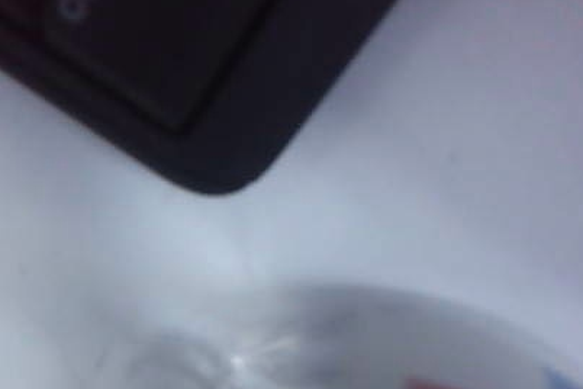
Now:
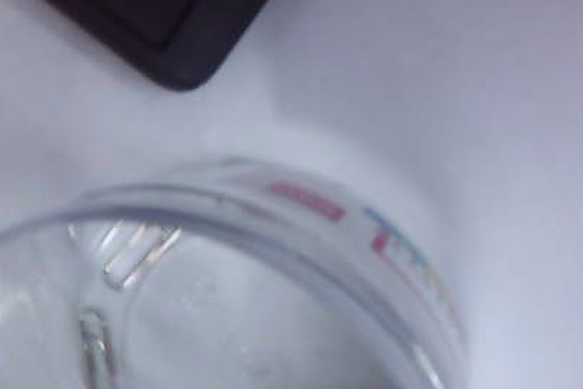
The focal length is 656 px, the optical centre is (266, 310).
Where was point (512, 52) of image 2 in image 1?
out of view
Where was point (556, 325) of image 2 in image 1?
out of view
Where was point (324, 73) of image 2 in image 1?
[459, 155]
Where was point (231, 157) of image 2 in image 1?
[301, 284]
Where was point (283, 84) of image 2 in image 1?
[388, 174]
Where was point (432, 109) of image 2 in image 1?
out of view
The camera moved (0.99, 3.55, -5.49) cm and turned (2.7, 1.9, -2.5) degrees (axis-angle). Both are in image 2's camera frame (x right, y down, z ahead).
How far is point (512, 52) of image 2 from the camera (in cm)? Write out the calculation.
In image 1: out of view, so can't triangulate
Estimated depth ≈ 12.9 cm
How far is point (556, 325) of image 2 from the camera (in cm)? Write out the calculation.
In image 1: out of view, so can't triangulate
Estimated depth ≈ 14.2 cm
